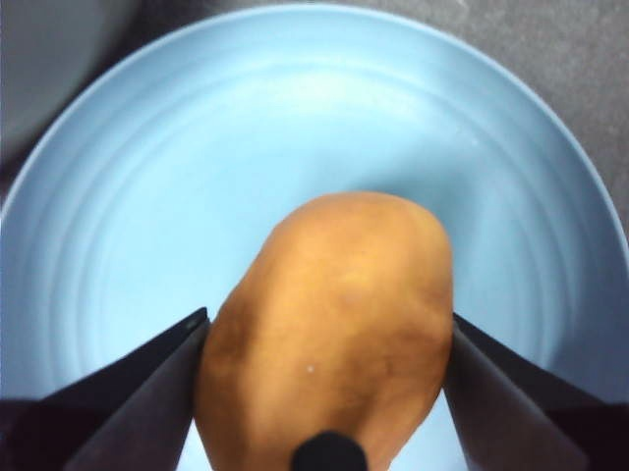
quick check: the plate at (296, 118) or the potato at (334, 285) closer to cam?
the potato
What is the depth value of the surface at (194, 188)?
160 millimeters
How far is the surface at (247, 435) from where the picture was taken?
88 millimeters
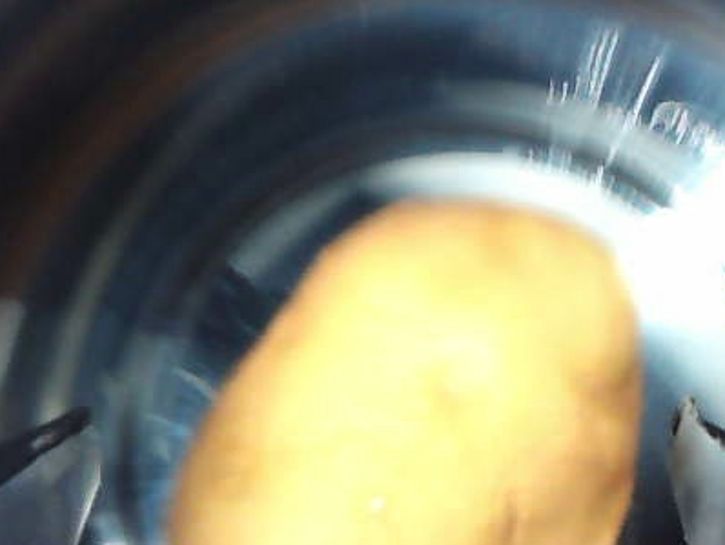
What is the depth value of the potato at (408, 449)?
96 millimeters
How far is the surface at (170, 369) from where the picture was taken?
192 millimeters
